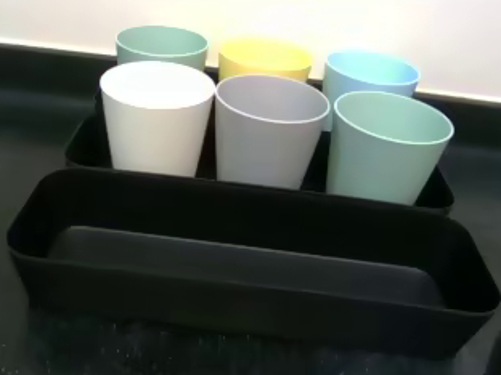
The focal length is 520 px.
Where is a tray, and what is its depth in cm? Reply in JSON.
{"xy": [219, 257], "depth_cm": 33.9}
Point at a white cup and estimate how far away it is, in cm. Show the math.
Position in the image: (158, 93)
Endpoints: (105, 111), (205, 122)
Span in the image = sqrt((205 - 105)**2 + (122 - 111)**2) = 101 px
Actual span ~ 6.7 cm
Distance = focal length * actual span / span in the image = 520 * 6.7 / 101 = 34.5 cm
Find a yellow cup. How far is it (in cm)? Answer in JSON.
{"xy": [236, 61], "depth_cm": 40.4}
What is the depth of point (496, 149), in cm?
50.0
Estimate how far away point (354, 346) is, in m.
0.280
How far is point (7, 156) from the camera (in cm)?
42.3
